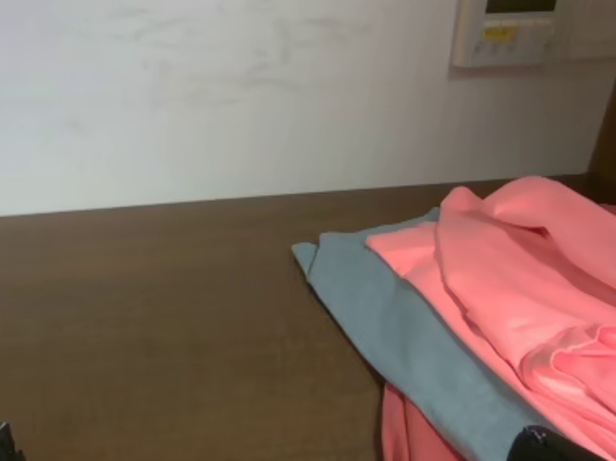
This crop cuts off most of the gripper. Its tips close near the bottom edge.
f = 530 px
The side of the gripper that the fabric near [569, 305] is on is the right.
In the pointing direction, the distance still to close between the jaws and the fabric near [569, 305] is 24.7 centimetres.
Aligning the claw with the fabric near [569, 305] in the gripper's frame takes 21.1 centimetres right and 10.9 centimetres down.
